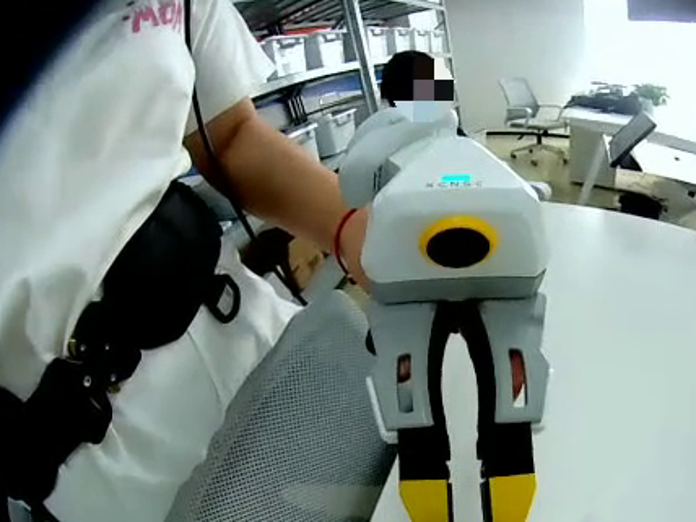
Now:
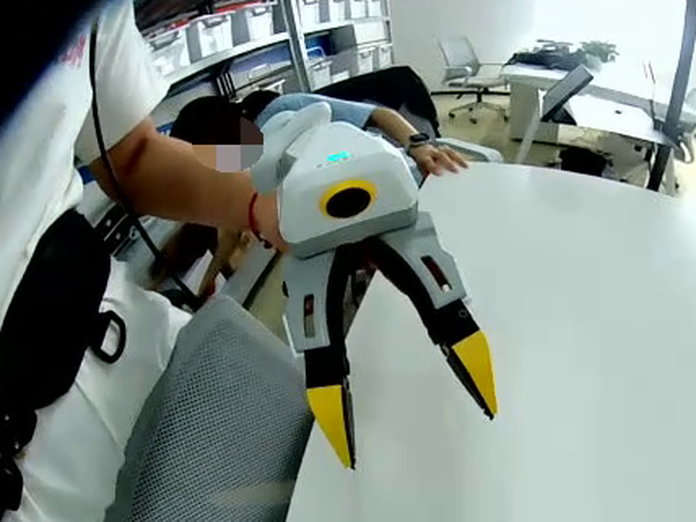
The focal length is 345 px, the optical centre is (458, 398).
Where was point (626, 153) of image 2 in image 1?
[680, 199]
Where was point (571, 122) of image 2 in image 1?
[636, 168]
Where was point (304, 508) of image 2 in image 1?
[391, 501]
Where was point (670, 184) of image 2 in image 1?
out of view
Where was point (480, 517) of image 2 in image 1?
[561, 519]
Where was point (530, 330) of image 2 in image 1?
[608, 358]
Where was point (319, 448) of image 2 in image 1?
hidden
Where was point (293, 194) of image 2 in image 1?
moved
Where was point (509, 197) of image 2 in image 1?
[584, 238]
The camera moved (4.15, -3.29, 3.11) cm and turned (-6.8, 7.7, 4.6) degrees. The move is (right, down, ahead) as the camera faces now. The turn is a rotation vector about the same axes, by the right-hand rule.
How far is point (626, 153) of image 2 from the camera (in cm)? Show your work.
Match in image 1: (680, 199)
Lens distortion: too large to triangulate
Depth by eye: about 181.3 cm
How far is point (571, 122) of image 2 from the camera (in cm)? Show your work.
Match in image 1: (636, 168)
Lens distortion: too large to triangulate
Depth by eye: about 50.5 cm
